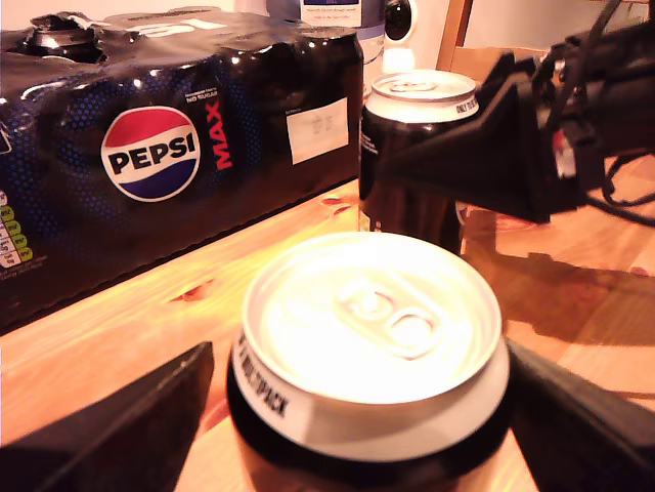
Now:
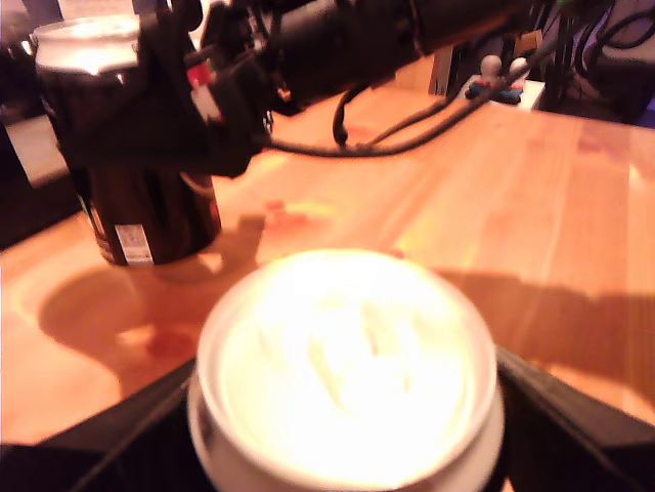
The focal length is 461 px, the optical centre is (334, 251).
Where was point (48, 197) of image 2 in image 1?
[303, 179]
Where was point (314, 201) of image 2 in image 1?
hidden
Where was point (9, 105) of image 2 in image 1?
[292, 97]
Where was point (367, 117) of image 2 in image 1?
hidden
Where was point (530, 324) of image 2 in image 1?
out of view
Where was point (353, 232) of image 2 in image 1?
[585, 241]
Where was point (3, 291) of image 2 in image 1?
[273, 253]
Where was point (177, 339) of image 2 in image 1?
hidden
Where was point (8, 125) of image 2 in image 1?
[289, 115]
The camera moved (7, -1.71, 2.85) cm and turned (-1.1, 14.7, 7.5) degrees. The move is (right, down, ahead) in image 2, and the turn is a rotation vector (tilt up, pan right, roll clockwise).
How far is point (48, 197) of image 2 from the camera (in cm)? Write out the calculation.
In image 1: (303, 179)
Lens distortion: small
Corrected for the turn = (303, 179) rotated by (1.1, -14.7, -7.5) degrees = (169, 179)
Shift in x = 169 - 48 = 121 px
Pixels from centre = 169 - 334 = -165 px
Depth = (focal length · move right - pixels from centre · move ahead) / shift = (461 · 7 - (-165) · 2.85) / 121 = (3227 - (-470.25)) / 121 = 3697.25 / 121 = 30.6 cm
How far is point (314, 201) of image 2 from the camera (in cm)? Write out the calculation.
In image 1: hidden, so can't triangulate
Depth by eye ≈ 36.2 cm
